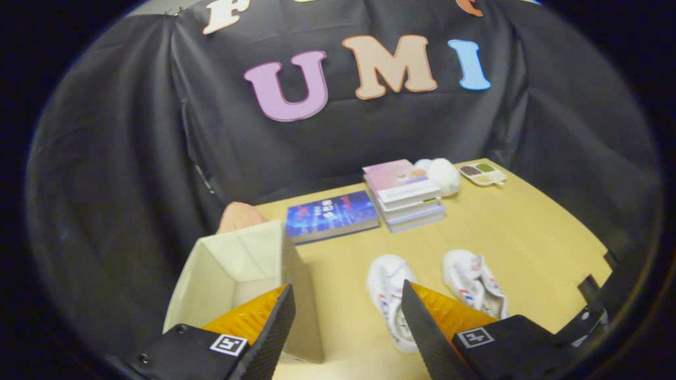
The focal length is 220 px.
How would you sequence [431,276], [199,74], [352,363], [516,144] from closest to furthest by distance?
1. [352,363]
2. [431,276]
3. [199,74]
4. [516,144]

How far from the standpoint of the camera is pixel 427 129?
0.849m

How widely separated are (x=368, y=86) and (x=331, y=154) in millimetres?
359

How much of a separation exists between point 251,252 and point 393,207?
1.189 ft

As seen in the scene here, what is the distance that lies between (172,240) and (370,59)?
1165mm

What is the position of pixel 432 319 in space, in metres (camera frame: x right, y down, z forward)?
(0.046, 0.073, 0.081)

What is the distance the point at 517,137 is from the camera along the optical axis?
0.814m

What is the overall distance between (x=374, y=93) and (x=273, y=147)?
1.566 ft

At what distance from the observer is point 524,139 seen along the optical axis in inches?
31.95

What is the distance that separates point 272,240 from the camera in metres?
0.423

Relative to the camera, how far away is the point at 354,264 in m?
0.471

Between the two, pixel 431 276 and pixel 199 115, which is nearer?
pixel 431 276

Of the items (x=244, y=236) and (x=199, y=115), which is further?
(x=199, y=115)

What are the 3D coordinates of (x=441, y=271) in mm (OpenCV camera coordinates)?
(216, 193, 387)

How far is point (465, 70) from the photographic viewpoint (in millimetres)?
706

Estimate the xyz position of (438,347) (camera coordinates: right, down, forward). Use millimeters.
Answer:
(43, 77, 62)

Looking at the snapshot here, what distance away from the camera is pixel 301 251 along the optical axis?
0.550 metres

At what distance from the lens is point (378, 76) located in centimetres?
74.2

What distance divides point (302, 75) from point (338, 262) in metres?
0.760

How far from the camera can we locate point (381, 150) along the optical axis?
895mm

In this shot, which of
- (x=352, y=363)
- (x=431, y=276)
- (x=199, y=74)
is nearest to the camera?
(x=352, y=363)

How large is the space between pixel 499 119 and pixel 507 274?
89.2cm

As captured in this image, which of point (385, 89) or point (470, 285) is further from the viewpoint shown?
point (385, 89)
